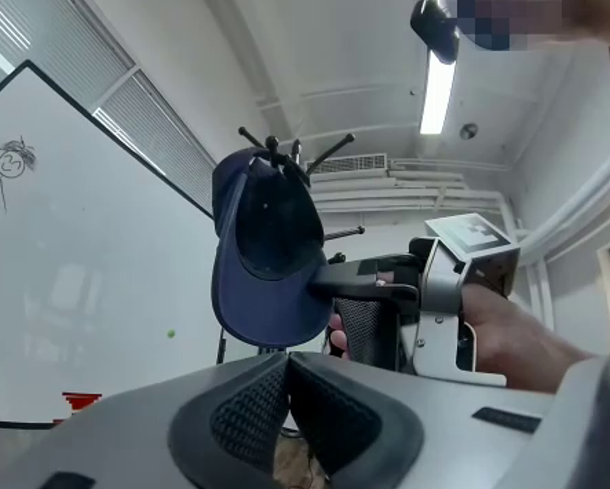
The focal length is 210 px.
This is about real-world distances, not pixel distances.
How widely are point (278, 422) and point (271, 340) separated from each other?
6.3 cm

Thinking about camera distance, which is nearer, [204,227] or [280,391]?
[280,391]

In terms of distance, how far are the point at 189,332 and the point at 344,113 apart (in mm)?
2215

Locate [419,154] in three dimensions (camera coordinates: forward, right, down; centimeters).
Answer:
(207.8, 127.4, -99.4)

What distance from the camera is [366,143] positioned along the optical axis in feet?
6.96

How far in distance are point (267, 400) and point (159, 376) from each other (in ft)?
2.57

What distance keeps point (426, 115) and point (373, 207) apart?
1067 mm

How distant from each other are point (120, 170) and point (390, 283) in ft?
2.46

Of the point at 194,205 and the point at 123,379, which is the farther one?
the point at 194,205

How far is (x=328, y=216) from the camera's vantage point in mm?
2500

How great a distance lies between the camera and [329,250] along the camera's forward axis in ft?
7.65

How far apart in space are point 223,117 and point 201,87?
29.8cm

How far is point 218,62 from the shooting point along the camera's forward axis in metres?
1.27

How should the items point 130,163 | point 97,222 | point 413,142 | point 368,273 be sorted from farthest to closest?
point 413,142
point 130,163
point 97,222
point 368,273

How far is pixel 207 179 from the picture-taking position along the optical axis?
4.391ft

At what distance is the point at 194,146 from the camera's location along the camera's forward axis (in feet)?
3.89

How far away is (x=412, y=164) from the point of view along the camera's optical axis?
2.09 metres

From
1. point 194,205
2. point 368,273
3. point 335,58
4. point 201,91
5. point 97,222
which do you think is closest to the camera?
point 368,273

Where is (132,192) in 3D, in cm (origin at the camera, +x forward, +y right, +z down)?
(52.7, -54.1, -17.1)

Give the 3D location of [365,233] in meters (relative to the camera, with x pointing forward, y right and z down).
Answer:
(2.336, 0.691, -0.127)

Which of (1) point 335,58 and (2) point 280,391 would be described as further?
(1) point 335,58

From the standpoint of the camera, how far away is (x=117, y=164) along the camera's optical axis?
469mm

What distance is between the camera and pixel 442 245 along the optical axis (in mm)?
148
